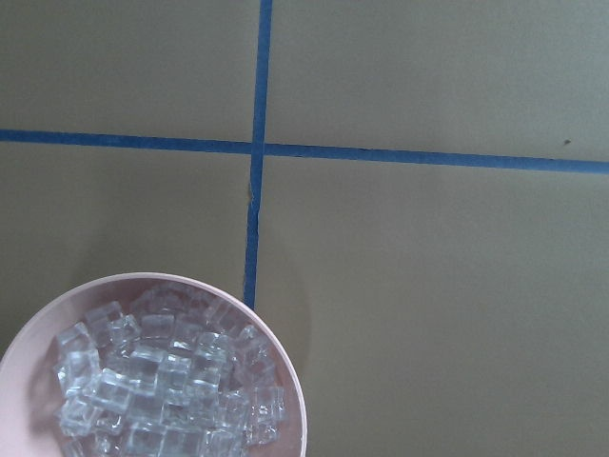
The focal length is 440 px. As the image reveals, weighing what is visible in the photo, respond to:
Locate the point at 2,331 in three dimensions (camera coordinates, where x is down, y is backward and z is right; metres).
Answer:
(0.089, -0.370, -0.256)

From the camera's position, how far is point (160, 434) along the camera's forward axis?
309 millimetres

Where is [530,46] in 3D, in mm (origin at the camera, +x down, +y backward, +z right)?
(-152, -370, 189)

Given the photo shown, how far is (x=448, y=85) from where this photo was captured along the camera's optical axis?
1.213 feet

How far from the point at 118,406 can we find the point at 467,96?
0.361 metres

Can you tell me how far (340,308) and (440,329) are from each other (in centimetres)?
8.7

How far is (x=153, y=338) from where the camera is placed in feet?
1.045

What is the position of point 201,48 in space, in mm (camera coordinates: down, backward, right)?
(-150, -368, -87)

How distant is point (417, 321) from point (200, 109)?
0.838 ft

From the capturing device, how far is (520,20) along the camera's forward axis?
0.369 m

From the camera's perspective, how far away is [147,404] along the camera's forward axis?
0.308 meters

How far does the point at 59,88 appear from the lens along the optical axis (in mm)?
368

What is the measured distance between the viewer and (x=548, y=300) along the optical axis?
14.72 inches

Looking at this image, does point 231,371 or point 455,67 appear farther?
point 455,67

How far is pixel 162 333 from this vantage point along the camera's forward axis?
0.319 metres

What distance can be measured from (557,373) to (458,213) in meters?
0.161

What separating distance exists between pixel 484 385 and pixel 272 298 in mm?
195

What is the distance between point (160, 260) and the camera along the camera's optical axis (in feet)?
1.217

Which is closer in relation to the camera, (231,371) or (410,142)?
(231,371)

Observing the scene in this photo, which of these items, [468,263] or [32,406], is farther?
[468,263]

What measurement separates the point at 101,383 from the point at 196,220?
0.461ft
